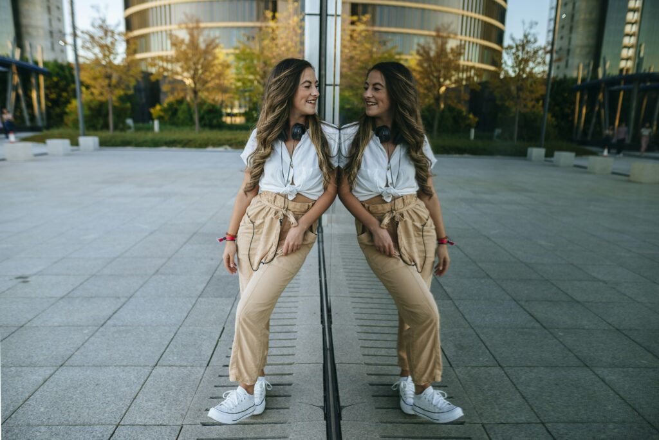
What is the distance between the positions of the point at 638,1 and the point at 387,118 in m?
1.23

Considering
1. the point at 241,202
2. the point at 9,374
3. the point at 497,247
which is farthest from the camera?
the point at 497,247

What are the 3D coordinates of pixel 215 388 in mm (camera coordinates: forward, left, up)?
(3049, 720, -1060)

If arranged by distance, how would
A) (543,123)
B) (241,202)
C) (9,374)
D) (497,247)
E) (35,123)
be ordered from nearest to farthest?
1. (543,123)
2. (241,202)
3. (9,374)
4. (497,247)
5. (35,123)

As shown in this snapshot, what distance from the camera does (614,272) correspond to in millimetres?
1990

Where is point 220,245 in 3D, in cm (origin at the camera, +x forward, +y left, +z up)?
(652, 147, -34)

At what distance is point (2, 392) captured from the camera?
297 centimetres

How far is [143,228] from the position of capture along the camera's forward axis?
7.51 metres

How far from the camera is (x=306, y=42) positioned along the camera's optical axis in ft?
22.2

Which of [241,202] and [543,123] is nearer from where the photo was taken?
[543,123]

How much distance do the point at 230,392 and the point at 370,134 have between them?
1617 mm

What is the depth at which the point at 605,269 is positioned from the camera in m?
2.24

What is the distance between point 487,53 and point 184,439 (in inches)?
98.8

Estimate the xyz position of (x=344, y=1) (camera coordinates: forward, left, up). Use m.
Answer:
(4.61, -0.14, 2.08)

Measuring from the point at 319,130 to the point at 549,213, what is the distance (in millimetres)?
1831

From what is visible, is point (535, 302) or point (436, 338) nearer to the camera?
point (436, 338)

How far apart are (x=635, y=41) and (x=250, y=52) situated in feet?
102

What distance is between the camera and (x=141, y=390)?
302 centimetres

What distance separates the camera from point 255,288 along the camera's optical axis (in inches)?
99.6

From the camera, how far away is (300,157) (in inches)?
102

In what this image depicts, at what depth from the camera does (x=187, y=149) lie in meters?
27.1

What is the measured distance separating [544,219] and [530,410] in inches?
66.4

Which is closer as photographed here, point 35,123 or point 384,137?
point 384,137
